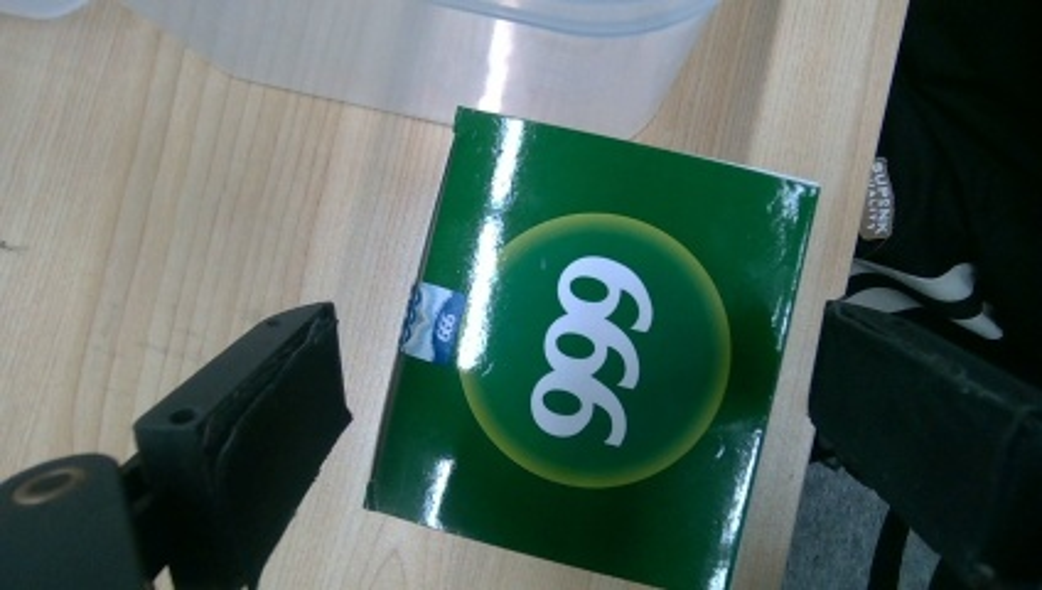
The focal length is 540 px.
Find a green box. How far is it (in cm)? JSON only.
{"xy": [595, 330], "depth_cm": 10.5}
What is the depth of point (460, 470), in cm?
10.6
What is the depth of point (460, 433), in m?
0.11
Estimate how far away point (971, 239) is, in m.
0.26
